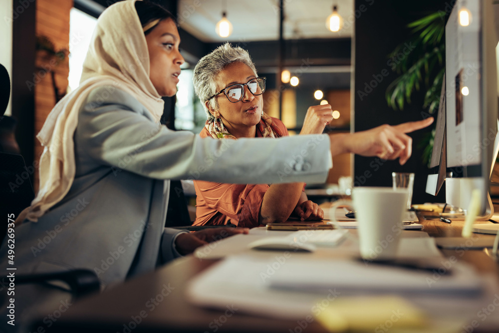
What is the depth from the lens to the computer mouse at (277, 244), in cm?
63.2
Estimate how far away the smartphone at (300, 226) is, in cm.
98.1
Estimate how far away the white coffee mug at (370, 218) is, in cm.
57.5
